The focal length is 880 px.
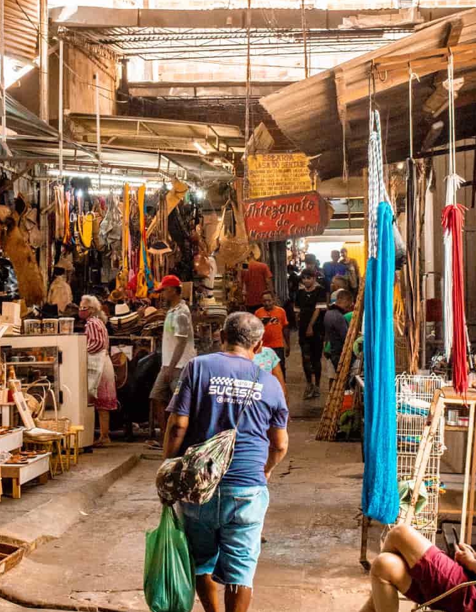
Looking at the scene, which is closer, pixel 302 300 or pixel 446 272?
pixel 446 272

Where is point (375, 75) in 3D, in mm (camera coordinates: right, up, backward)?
(1075, 1801, -6972)

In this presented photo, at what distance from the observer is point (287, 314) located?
21522 millimetres

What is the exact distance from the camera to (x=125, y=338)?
13.6 m

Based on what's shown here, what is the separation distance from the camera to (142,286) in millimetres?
14279

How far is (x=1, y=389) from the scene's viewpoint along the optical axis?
9.55 meters

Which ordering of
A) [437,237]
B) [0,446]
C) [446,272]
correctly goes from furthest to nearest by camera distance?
[437,237] → [0,446] → [446,272]

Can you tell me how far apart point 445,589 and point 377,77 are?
4.11 m

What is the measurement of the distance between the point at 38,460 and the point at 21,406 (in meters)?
0.76

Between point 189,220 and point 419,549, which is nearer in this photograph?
point 419,549

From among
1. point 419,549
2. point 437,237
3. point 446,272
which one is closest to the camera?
point 419,549

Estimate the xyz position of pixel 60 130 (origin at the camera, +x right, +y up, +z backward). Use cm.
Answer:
(-250, 249, -1265)

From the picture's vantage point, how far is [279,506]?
29.8 feet

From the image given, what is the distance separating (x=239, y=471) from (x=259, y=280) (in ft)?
36.8

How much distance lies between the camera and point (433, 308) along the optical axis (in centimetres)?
1149

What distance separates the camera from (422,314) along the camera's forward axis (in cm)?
901

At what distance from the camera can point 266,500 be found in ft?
16.3

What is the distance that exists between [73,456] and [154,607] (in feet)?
20.5

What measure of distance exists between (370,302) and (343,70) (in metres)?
2.39

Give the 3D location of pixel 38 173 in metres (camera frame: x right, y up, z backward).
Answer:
(-3.45, 2.29, -15.49)

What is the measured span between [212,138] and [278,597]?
11.0 metres

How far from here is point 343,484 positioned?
9916 millimetres

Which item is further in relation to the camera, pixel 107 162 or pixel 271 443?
pixel 107 162
